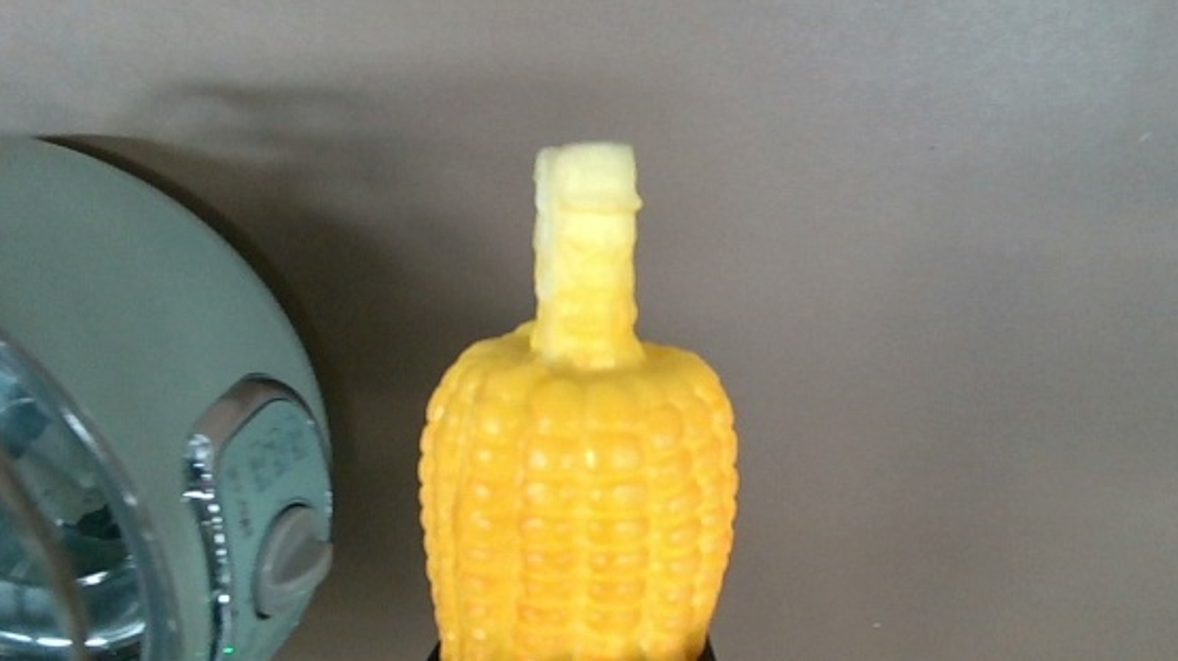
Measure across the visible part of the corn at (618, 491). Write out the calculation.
Actual size: about 4.8 cm
Endpoints: (420, 491), (738, 491)
Apparent size = 738 - 420 = 318 px
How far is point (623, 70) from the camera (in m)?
0.309
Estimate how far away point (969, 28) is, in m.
0.298
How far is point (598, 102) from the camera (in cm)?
31.4
